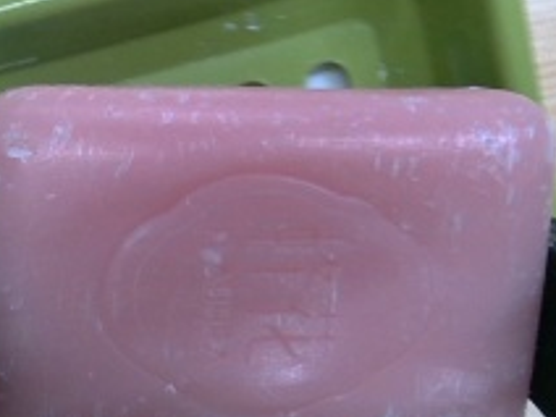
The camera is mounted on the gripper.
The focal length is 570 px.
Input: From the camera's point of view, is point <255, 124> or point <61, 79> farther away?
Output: point <61, 79>
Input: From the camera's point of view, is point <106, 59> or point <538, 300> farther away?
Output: point <106, 59>
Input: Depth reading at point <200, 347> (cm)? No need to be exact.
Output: 7cm
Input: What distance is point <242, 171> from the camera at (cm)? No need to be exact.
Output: 6cm
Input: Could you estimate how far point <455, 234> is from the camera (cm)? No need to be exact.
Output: 7cm
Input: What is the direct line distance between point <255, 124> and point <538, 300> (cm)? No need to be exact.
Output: 4cm
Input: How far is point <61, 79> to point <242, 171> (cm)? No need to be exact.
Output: 7cm
